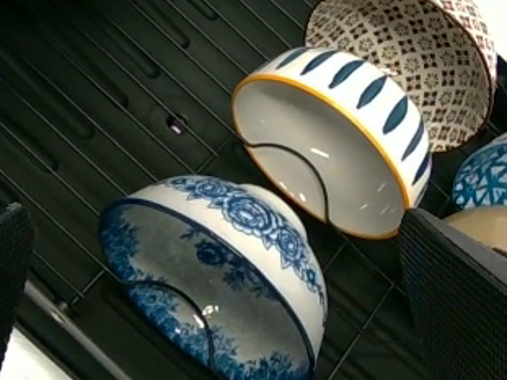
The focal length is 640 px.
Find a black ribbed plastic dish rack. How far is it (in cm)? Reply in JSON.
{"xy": [57, 72], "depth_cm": 38.2}
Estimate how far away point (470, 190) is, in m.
0.400
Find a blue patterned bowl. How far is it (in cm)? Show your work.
Location: (235, 243)
Endpoints: (144, 189), (315, 360)
Span in pixels = sqrt((315 - 144)^2 + (360 - 189)^2) = 242 px
Real span: about 9.7 cm
Distance = focal length * real span / span in pixels = 640 * 9.7 / 242 = 25.7 cm
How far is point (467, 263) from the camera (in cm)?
10.6
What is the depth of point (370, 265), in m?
0.403
